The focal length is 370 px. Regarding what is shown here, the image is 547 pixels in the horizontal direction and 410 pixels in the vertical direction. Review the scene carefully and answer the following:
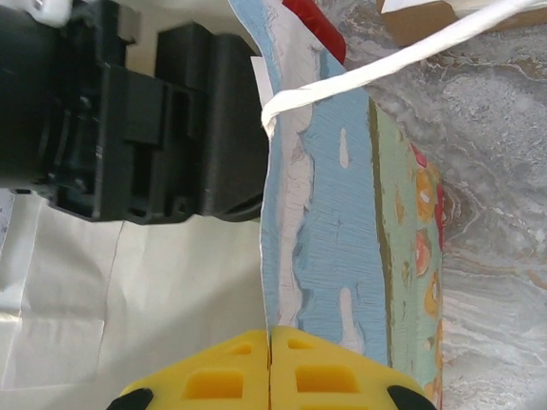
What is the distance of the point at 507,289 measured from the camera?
0.897 feet

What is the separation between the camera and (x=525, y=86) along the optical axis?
0.30 m

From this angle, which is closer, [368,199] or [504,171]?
[368,199]

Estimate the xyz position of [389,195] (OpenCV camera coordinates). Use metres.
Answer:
(0.054, -0.004, 0.176)

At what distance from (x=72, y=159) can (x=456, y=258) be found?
285 mm

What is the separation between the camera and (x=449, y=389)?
10.97 inches

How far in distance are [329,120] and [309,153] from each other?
19mm

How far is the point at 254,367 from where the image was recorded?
0.232ft

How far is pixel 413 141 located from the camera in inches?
13.52

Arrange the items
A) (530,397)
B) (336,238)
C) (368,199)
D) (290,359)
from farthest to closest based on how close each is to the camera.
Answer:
(530,397), (368,199), (336,238), (290,359)

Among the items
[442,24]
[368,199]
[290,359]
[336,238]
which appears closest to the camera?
[290,359]

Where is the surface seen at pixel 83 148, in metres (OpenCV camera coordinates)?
(-0.057, -0.017, 0.109)

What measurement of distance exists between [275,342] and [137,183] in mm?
63

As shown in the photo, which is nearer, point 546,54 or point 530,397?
point 530,397

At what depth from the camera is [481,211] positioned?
296 mm

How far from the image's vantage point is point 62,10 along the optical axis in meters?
0.11

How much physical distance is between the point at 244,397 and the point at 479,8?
0.34 metres

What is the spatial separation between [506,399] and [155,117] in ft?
0.96

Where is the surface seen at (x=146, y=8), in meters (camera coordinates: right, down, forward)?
(-0.051, -0.079, 0.147)

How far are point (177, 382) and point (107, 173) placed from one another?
0.06 meters

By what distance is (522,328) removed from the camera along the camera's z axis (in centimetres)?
26.2

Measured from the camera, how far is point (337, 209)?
13.1cm
